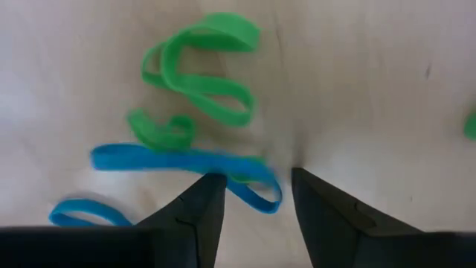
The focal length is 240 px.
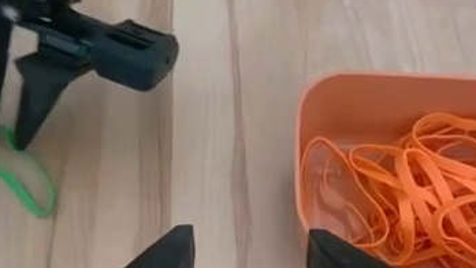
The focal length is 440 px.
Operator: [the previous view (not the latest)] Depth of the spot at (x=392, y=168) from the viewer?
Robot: 9.7 centimeters.
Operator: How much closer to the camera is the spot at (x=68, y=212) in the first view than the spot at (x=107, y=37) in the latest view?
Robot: 10.4 centimeters.
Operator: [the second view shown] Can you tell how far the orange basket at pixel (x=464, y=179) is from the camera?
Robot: 23.6 centimeters.
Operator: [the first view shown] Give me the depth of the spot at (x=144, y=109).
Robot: 9.1 centimeters.
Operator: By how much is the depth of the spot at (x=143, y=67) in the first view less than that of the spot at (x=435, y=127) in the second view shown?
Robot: 18.2 centimeters.
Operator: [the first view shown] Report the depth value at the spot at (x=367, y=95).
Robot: 8.3 centimeters.
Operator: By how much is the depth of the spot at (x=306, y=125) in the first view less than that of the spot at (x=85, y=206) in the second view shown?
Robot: 17.4 centimeters.
